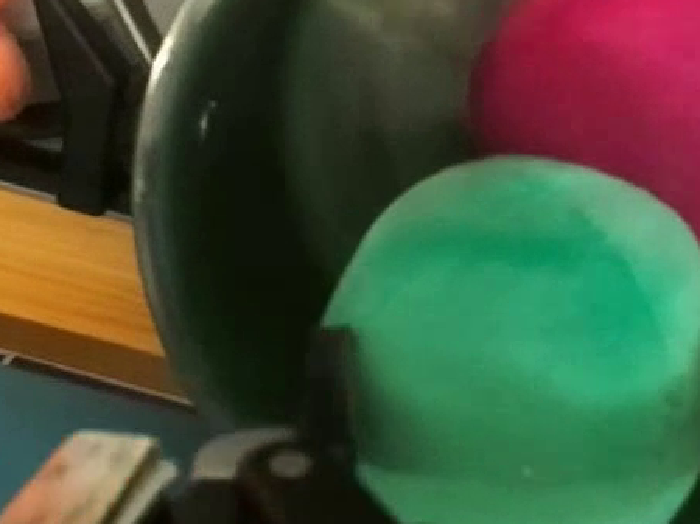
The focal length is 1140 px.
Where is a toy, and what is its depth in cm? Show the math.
Position in the image: (526, 296)
Edge pixels: (360, 246), (697, 472)
Apparent size = √((697 - 360)² + (472 - 246)²) = 406 px
Physical size ≈ 5.8 cm
Distance from the camera = focal length × physical size / apparent size = 1140 × 5.8 / 406 = 16.3 cm
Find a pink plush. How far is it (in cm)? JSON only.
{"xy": [677, 66], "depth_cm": 17.2}
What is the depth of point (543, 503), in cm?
15.8
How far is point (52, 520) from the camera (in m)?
0.109
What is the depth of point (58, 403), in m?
0.235
